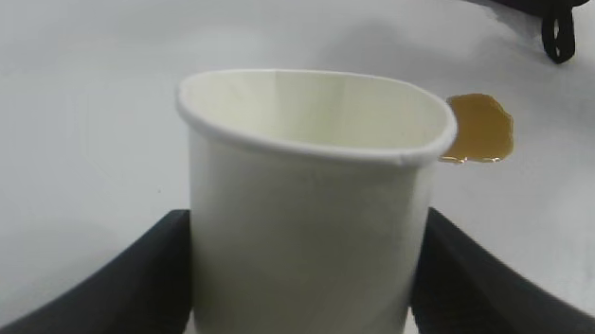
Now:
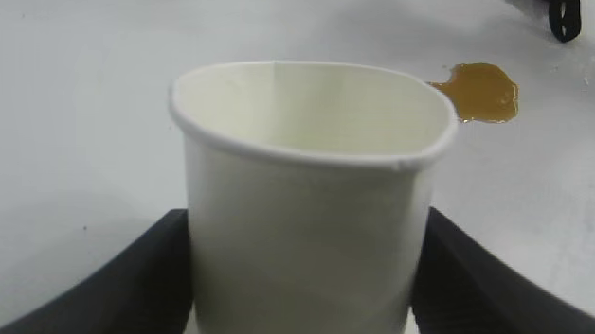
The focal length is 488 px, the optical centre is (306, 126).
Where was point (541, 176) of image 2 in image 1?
[539, 219]
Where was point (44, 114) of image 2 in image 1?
[28, 184]
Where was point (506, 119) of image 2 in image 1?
[501, 157]
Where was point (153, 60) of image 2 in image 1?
[137, 114]
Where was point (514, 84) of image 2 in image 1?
[509, 116]
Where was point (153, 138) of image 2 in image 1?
[140, 204]
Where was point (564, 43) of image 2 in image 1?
[558, 64]
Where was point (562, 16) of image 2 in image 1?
[555, 36]
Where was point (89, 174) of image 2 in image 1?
[76, 251]
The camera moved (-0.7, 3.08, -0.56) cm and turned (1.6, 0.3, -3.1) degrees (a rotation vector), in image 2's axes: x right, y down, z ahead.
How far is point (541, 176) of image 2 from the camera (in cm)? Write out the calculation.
Match in image 1: (539, 219)
Lens distortion: small
Corrected for the turn = (539, 219) rotated by (-1.6, -0.3, 3.1) degrees = (532, 245)
Parallax in y = 245 - 176 = 69 px
Pixels from centre = 245 - 126 = 119 px
Depth = (focal length * move down - pixels from centre * move ahead) / parallax = (488 * 3.08 - 119 * (-0.56)) / 69 = (1503.04 - (-66.64)) / 69 = 1569.68 / 69 = 22.7 cm
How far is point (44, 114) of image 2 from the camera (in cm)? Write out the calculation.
Match in image 1: (28, 184)
Lens distortion: small
Corrected for the turn = (28, 184) rotated by (-1.6, -0.3, 3.1) degrees = (21, 183)
Parallax in y = 183 - 114 = 69 px
Pixels from centre = 183 - 126 = 57 px
Depth = (focal length * move down - pixels from centre * move ahead) / parallax = (488 * 3.08 - 57 * (-0.56)) / 69 = (1503.04 - (-31.92)) / 69 = 1534.96 / 69 = 22.2 cm
